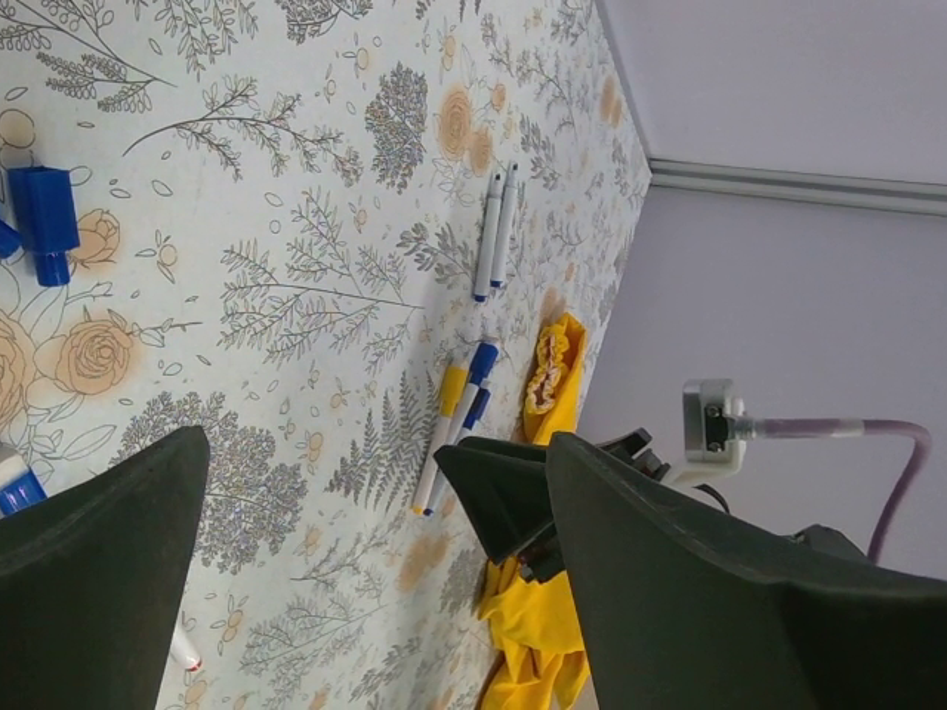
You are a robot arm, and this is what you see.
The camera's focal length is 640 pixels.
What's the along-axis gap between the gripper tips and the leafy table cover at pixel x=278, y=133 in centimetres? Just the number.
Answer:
15.6
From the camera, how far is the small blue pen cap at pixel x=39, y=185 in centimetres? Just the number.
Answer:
17.2
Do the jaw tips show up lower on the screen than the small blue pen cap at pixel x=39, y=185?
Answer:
Yes.
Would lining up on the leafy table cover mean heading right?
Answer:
No.
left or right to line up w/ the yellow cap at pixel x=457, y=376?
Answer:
right
